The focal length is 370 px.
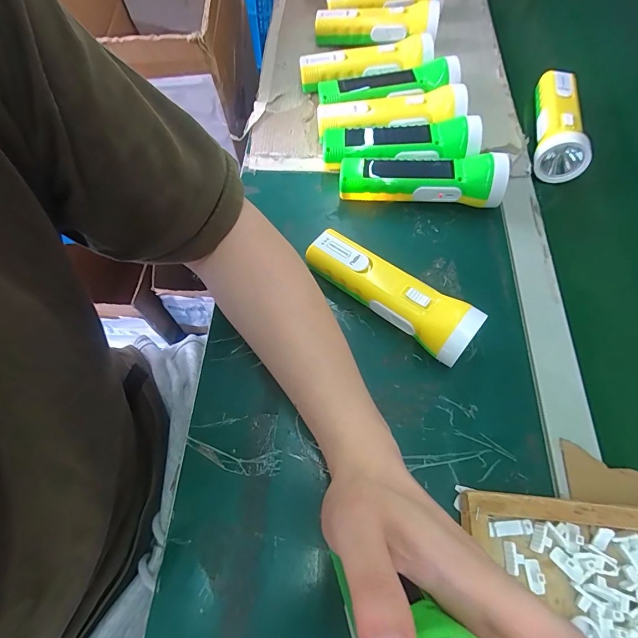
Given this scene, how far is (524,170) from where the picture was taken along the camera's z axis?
0.425 m

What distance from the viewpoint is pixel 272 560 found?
0.876 ft

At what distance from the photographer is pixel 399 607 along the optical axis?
126mm

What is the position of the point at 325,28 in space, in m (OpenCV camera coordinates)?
(0.010, -0.403, 0.508)

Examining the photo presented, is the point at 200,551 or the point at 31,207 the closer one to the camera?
the point at 31,207

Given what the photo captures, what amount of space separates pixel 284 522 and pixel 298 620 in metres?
0.060

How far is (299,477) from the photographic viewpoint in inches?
11.41

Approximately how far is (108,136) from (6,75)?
0.047 m

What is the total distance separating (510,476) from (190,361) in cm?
35.5

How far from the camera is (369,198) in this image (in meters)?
0.397

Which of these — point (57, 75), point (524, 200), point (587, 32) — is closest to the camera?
point (57, 75)

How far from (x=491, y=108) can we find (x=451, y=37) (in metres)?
0.160

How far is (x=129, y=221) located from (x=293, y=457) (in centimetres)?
21.4

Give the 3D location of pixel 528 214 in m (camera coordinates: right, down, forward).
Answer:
(0.231, -0.116, 0.404)

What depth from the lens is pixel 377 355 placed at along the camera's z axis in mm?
333

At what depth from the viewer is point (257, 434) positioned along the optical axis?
0.304 meters

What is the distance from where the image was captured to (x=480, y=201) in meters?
0.378

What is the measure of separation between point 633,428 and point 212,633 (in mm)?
582

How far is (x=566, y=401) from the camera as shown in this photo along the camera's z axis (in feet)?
1.028

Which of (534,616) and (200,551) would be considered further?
(200,551)

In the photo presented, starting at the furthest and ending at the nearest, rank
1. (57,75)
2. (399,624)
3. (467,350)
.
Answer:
1. (467,350)
2. (57,75)
3. (399,624)

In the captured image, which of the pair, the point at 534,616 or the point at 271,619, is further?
the point at 271,619

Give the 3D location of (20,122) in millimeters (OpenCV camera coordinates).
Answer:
(-154, -101, 189)
